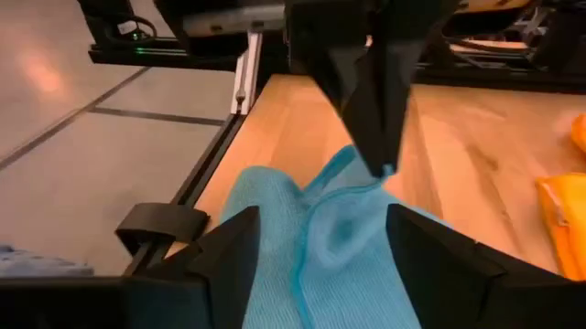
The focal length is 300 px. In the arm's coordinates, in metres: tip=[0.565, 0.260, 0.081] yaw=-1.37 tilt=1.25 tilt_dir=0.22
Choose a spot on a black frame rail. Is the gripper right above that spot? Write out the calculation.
Black frame rail: pixel (229, 128)
Where the gripper would land: (320, 316)
Gap right in the picture ≈ -0.082 m
Gap up in the picture ≈ 0.192 m
Picture right, in the arm's axes = (cos(yaw), sin(yaw)) = (cos(-1.37), sin(-1.37)) = (0.199, -0.980)
Picture up, in the arm's axes = (-sin(yaw), cos(yaw)) = (0.980, 0.199)
Move = gap right × picture right + gap up × picture up = -0.082 × (0.199, -0.980) + 0.192 × (0.980, 0.199) = (0.172, 0.119) m
Goal = tip + move = (0.565, 0.260) + (0.172, 0.119) = (0.737, 0.379) m
Length of the move = √(0.172² + 0.119²) = 0.209 m
Lined up (within 0.02 m)? 0.209 ≥ 0.02, so no
